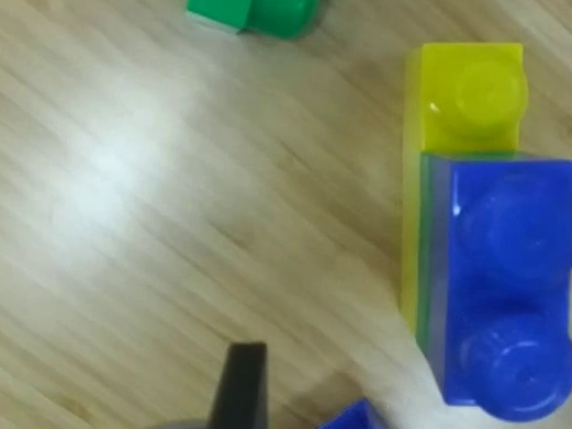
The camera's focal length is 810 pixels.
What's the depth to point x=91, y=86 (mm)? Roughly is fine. 294
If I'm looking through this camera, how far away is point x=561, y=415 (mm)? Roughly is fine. 305
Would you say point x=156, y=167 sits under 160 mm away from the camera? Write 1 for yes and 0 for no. 0
